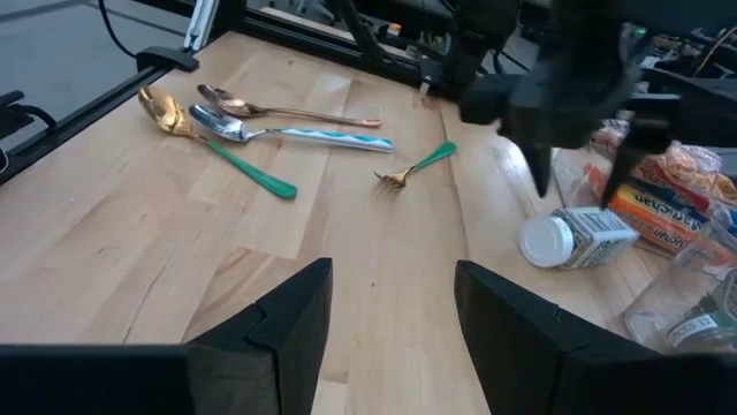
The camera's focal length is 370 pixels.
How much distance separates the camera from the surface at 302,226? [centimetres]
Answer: Somewhere near 26.7 cm.
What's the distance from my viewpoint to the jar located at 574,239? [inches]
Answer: Approximately 11.3 in.
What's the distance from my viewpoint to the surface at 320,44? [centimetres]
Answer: It's roughly 50.5 cm from the lens.
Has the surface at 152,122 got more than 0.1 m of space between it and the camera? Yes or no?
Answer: yes
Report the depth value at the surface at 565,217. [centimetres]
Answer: 29.5 cm or so.
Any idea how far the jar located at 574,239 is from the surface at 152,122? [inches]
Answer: It's about 13.8 in.
